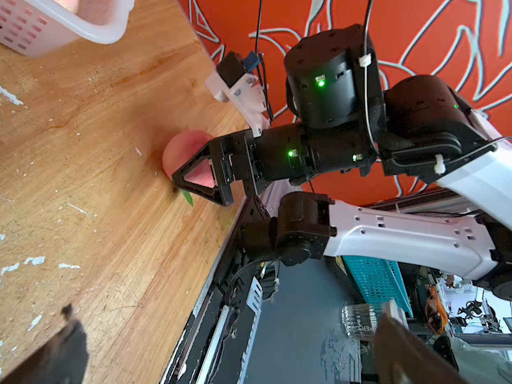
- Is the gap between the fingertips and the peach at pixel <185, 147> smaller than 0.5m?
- Yes
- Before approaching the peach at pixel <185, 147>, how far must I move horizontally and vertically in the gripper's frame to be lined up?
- 0.044m to the left / 0.035m down
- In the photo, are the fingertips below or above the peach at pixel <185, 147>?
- Below
